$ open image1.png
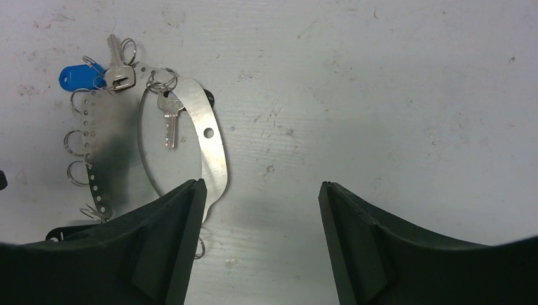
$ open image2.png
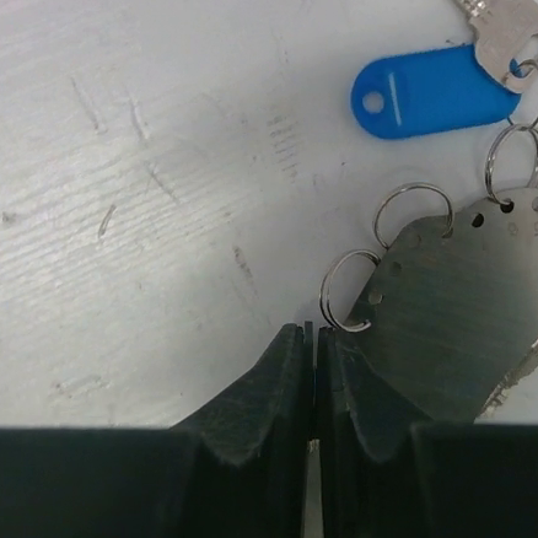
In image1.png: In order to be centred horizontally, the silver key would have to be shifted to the right.
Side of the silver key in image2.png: right.
